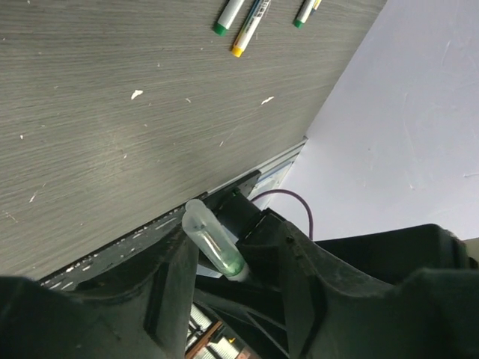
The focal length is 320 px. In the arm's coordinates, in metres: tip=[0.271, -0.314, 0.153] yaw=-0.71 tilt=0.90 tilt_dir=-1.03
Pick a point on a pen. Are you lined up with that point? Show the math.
Pen: pixel (252, 28)
Where the gripper would land if lowered straight down: (61, 77)
Offset right in the picture ≈ 0.158 m
Offset up in the picture ≈ -0.055 m (as if seen from straight overhead; perspective puts the point's pixel above the landing spot)
Picture right, in the arm's axes = (cos(yaw), sin(yaw)) = (cos(-0.71), sin(-0.71)) = (0.758, -0.652)
Picture up, in the arm's axes = (-sin(yaw), cos(yaw)) = (0.652, 0.758)
Move = offset right × picture right + offset up × picture up = 0.158 × (0.758, -0.652) + (-0.055) × (0.652, 0.758) = (0.084, -0.145) m
New position = tip + move = (0.271, -0.314) + (0.084, -0.145) = (0.355, -0.459) m
Distance to move = √(0.084² + (-0.145)²) = 0.168 m
Lined up (within 0.02 m)? 0.168 ≥ 0.02, so no
